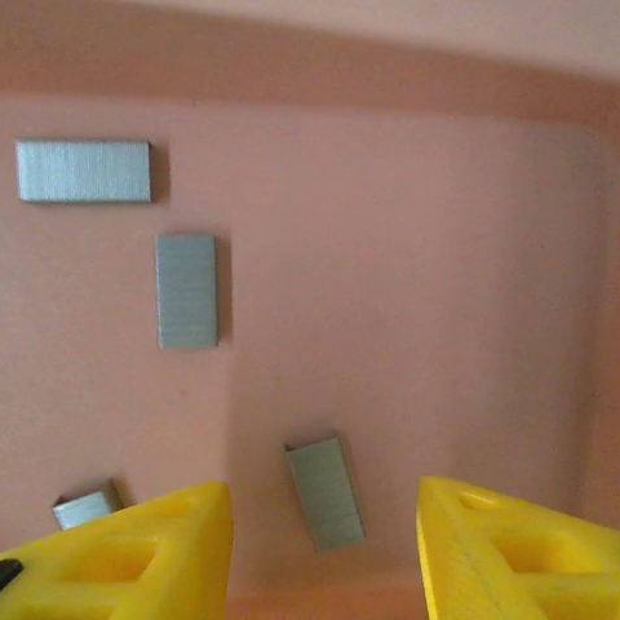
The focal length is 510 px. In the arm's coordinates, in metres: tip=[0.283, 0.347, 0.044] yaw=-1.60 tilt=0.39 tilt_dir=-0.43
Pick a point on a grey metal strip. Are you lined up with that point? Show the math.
Grey metal strip: pixel (60, 171)
Going straight down, the gripper lands at: (303, 452)
Error right in the image ≈ -0.049 m
Error up in the image ≈ 0.064 m
Image right, in the arm's axes = (cos(yaw), sin(yaw)) = (cos(-1.60), sin(-1.60)) = (-0.029, -1.000)
Image up, in the arm's axes = (-sin(yaw), cos(yaw)) = (1.000, -0.029)
Move = error right × image right + error up × image up = -0.049 × (-0.029, -1.000) + 0.064 × (1.000, -0.029) = (0.065, 0.047) m
Goal = tip + move = (0.283, 0.347) + (0.065, 0.047) = (0.348, 0.394) m
Distance to move = √(0.065² + 0.047²) = 0.080 m
Lined up (within 0.02 m)? 0.080 ≥ 0.02, so no
